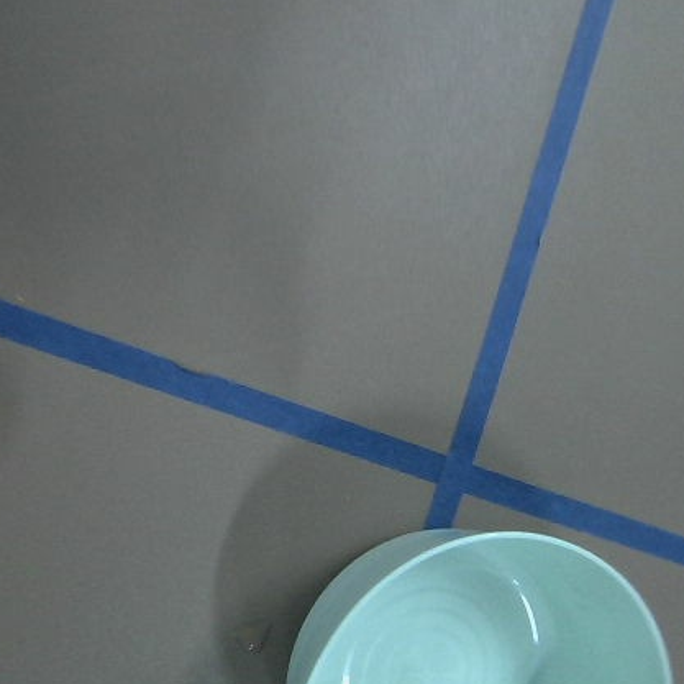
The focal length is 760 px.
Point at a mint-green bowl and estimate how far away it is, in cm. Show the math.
Location: (446, 625)
Edge pixels: (304, 624), (655, 624)
Span in the image = 655 - 304 = 351 px
Actual span ≈ 10.3 cm
Depth = focal length · actual span / span in the image = 760 · 10.3 / 351 = 22.3 cm
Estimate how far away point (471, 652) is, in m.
0.249
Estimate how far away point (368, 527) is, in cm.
24.7
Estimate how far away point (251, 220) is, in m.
0.234
